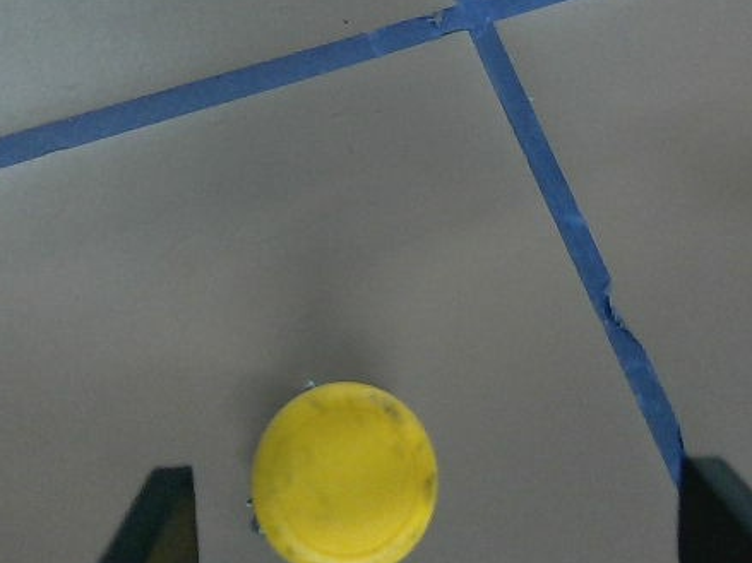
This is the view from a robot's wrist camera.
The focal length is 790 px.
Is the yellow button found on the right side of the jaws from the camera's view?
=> no
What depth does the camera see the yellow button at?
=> 17.0 cm
